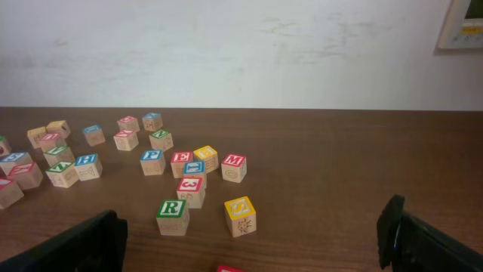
Query: Which horizontal direction in the frame leads the red-lettered block at x=26, y=174 to the yellow block at x=240, y=208?
Result: right
Query: Compared with 17 mm, is the yellow block at x=240, y=208 wider? True or false?
Result: true
